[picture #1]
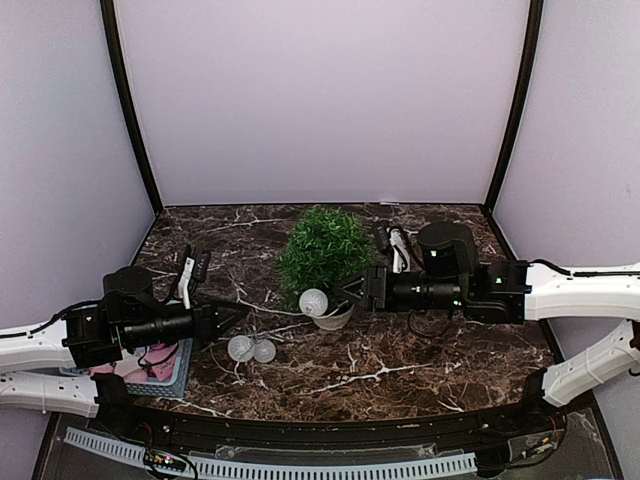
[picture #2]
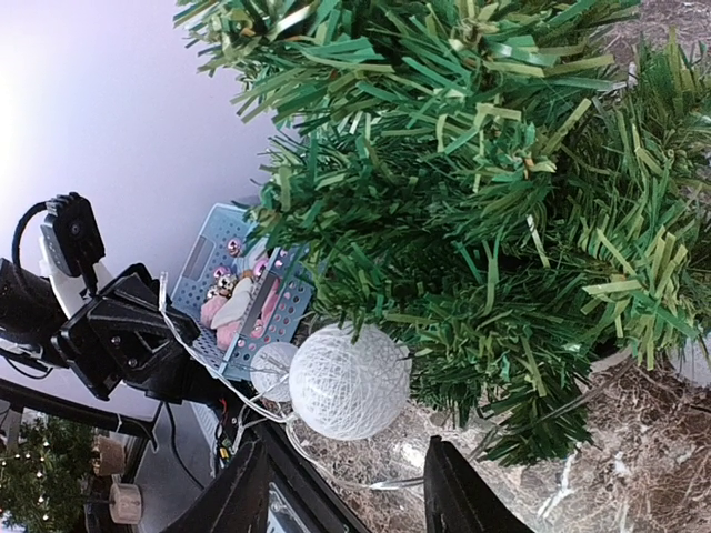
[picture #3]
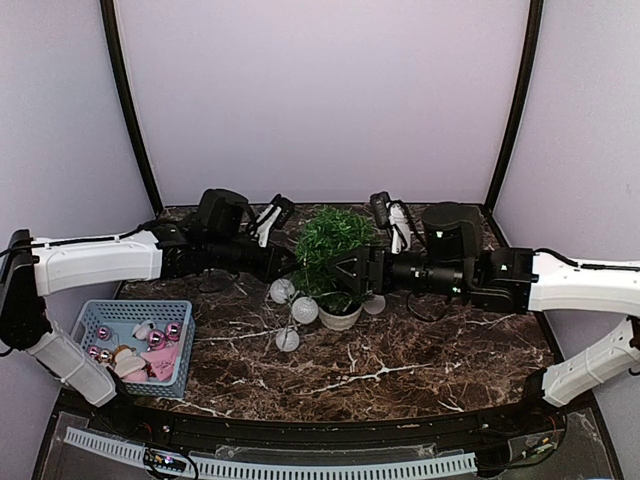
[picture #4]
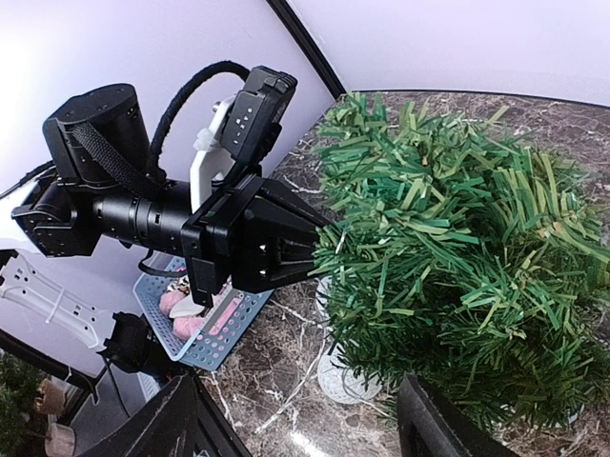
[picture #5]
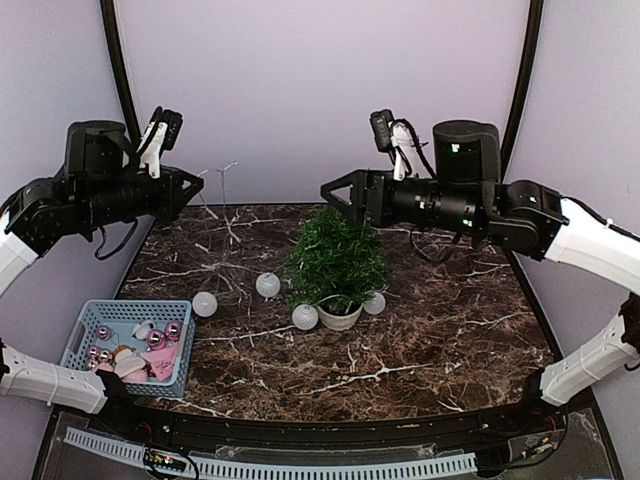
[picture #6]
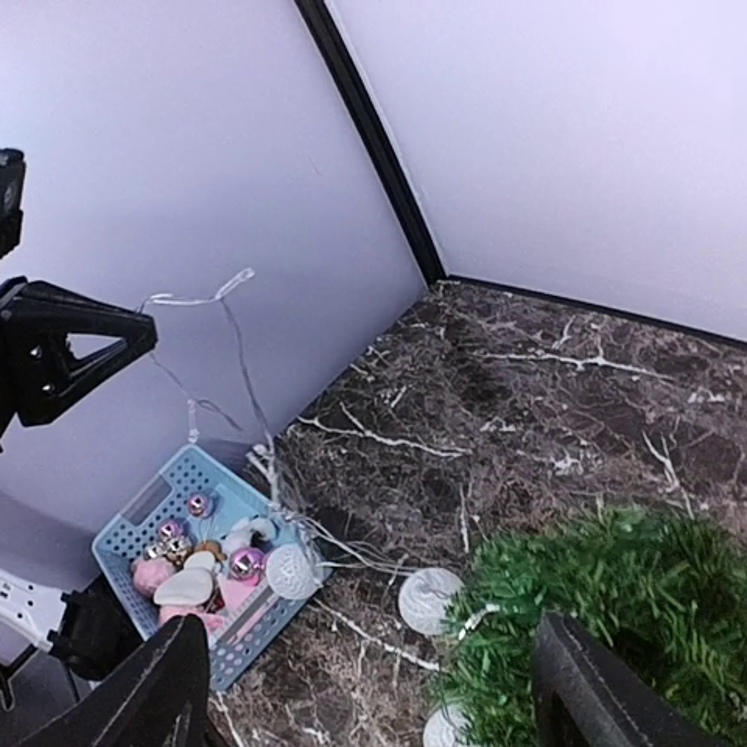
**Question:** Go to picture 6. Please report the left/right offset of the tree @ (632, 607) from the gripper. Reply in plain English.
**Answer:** For the tree @ (632, 607): 10 cm right.

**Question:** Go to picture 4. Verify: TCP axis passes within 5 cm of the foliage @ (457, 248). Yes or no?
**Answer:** No.

